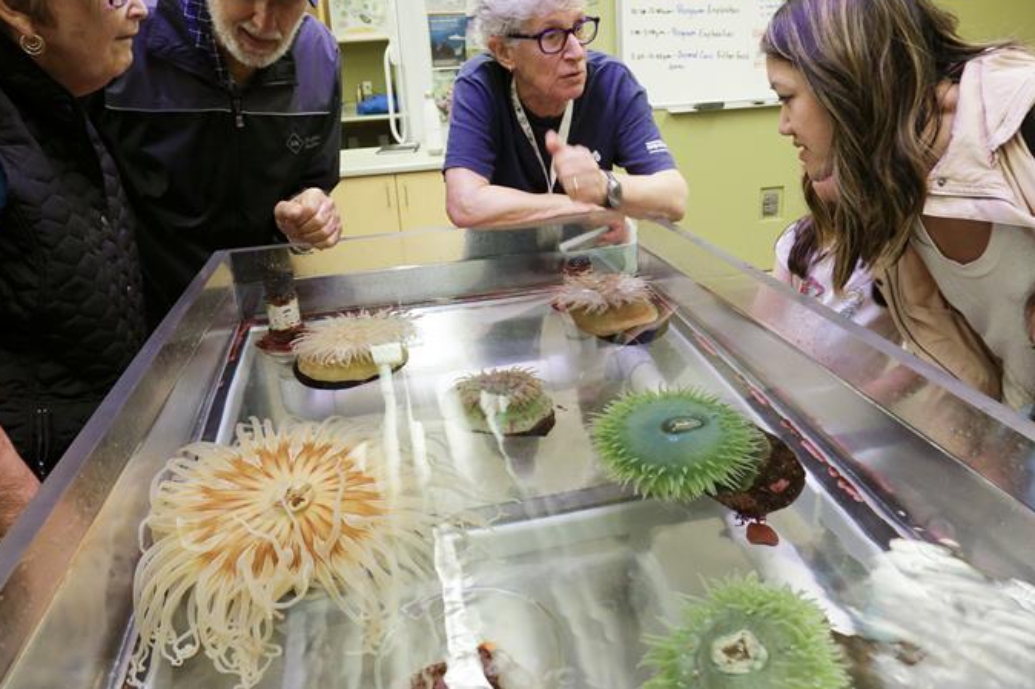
(1) Order the eyeglasses at (x=561, y=34) and the point at (x=986, y=625) by distance to the camera: which is closest?
Solution: the point at (x=986, y=625)
(2) Give the 3D distance separating the elderly woman with glasses at (x=548, y=108) and the eyeglasses at (x=561, y=34).
Solution: 0.19 m
(3) Estimate, in the real 3D scene, the distance from the lanyard at (x=533, y=138) to the man wearing blue cap at (x=229, y=95).
Solution: 0.64 m
(4) I'd like the distance from the camera to the man wearing blue cap at (x=229, y=95).
Solution: 1.71 m
(5) I need the actual distance from the point at (x=591, y=315) to the point at (x=900, y=619), not the on-screen one.
Solution: 0.70 m
(6) Where along the depth axis is the point at (x=963, y=430), counting from the camera?
Solution: 0.95 m
(7) How much larger is the depth of the point at (x=591, y=315) than that of the point at (x=900, y=619)?
Solution: 0.57 m
